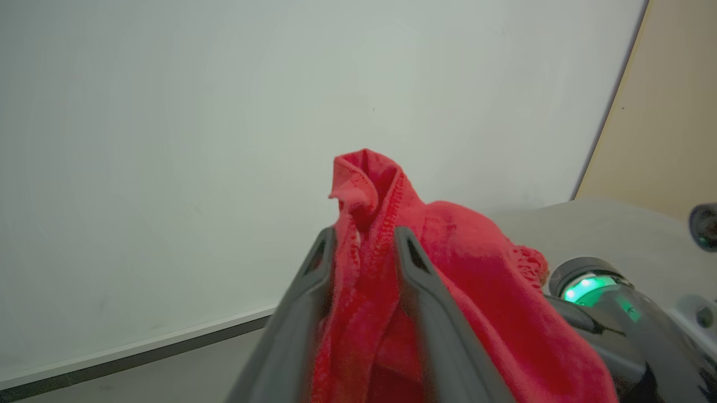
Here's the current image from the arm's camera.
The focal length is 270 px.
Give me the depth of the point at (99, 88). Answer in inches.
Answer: 16.3 inches from the camera.
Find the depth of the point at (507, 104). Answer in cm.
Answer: It's 93.6 centimeters away.
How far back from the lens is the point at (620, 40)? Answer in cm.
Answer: Close to 115.6 centimeters.
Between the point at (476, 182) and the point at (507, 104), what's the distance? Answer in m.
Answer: About 0.288 meters apart.
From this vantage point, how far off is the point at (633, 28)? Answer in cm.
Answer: About 116.7 centimeters.
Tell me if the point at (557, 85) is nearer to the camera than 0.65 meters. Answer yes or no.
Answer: no
